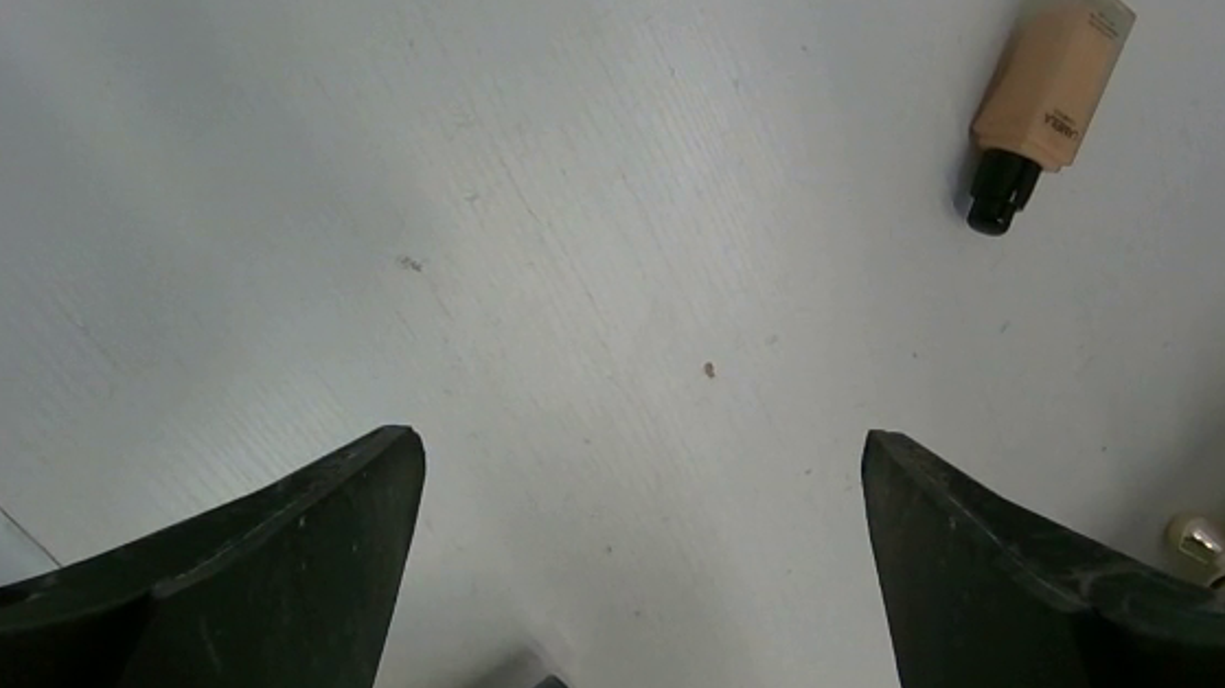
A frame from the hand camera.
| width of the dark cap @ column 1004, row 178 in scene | 2.2 centimeters. |
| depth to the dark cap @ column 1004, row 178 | 34.4 centimeters. |
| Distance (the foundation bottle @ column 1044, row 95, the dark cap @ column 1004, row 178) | 3.4 centimeters. |
